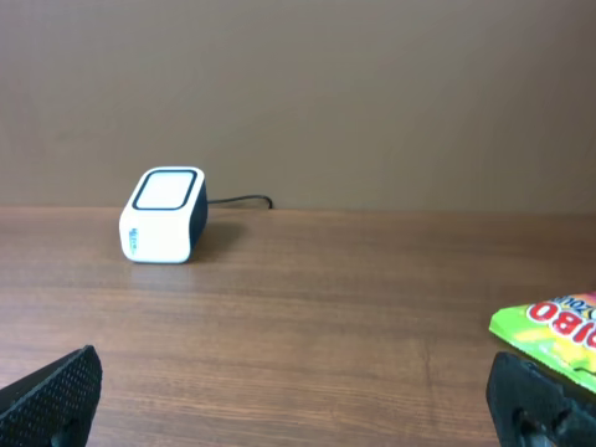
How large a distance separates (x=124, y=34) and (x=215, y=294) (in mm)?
390

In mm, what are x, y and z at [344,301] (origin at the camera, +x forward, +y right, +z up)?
(425, 49, -82)

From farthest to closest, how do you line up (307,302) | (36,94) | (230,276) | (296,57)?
(36,94), (296,57), (230,276), (307,302)

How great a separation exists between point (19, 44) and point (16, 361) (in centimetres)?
46.8

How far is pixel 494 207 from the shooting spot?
605mm

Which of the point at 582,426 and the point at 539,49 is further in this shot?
the point at 539,49

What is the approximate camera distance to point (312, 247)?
530 mm

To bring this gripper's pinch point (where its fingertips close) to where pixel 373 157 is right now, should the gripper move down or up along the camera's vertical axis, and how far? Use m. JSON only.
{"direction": "up", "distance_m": 0.132}

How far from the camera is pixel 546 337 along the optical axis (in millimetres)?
331

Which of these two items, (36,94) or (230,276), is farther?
(36,94)

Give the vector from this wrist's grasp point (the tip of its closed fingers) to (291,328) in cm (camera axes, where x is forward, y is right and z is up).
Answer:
(29.4, -0.6, -6.7)

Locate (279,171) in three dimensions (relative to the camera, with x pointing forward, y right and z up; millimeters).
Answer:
(618, -28, 79)

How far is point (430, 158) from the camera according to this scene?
583 mm

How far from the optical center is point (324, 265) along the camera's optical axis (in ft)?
1.610

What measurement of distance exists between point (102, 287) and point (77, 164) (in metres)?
0.286

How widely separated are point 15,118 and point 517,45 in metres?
0.737

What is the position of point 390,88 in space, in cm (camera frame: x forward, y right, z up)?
(54.9, 12.6, 18.4)

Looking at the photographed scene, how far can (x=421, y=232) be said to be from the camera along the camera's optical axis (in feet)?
1.822

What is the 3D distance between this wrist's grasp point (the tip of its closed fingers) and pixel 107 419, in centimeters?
27.5

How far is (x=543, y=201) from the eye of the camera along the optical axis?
0.593 metres

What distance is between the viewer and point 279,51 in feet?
1.780

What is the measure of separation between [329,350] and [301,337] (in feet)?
0.104

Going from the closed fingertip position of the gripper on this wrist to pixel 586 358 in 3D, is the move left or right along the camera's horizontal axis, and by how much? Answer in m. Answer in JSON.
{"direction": "right", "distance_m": 0.221}

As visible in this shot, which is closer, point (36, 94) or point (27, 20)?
point (27, 20)

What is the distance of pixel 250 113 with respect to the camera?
583 millimetres

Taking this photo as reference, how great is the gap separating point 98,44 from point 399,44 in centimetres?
41.7

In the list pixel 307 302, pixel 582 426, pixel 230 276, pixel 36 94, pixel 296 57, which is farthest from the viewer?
pixel 36 94
